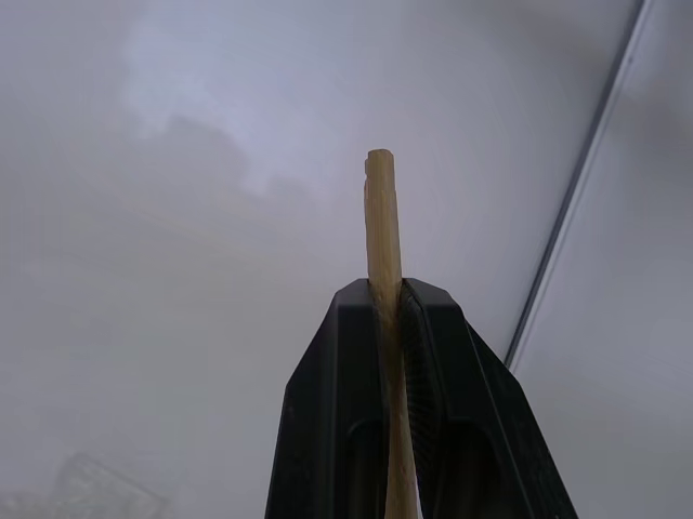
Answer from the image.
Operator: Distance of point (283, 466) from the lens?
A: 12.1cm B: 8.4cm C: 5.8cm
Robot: C
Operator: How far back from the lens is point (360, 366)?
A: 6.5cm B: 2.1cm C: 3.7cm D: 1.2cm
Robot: A
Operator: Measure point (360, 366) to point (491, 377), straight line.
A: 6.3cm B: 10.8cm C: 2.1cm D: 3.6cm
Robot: C
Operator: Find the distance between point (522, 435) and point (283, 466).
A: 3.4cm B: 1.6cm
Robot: A
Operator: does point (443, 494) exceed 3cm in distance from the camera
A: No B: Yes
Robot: B
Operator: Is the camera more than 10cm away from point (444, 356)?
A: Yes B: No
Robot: B
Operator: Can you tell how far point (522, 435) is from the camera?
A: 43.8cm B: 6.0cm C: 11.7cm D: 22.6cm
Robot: B
